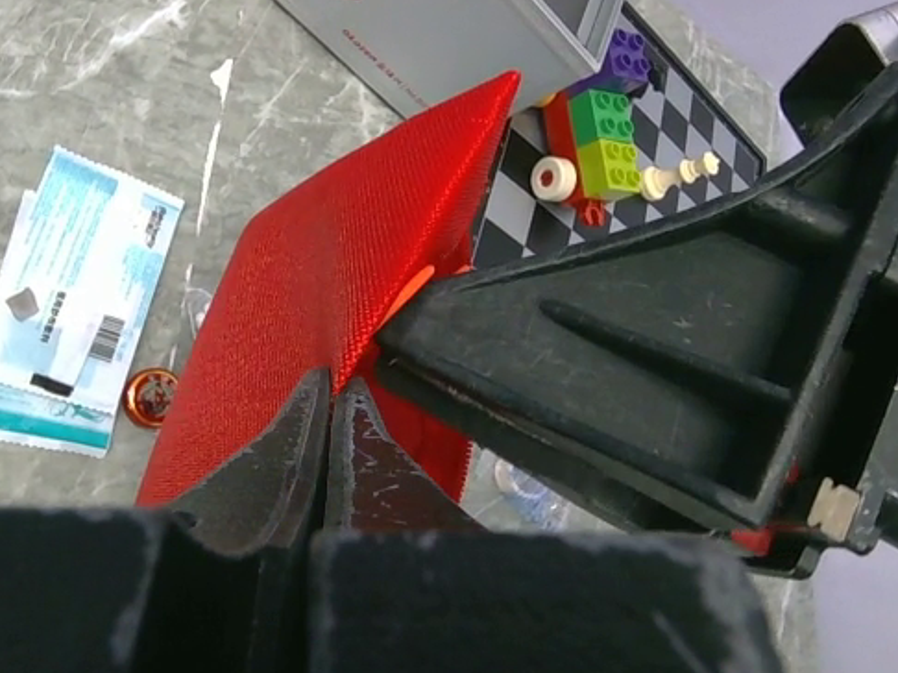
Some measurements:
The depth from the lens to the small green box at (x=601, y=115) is 17.2in.
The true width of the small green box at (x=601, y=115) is 1.4in.
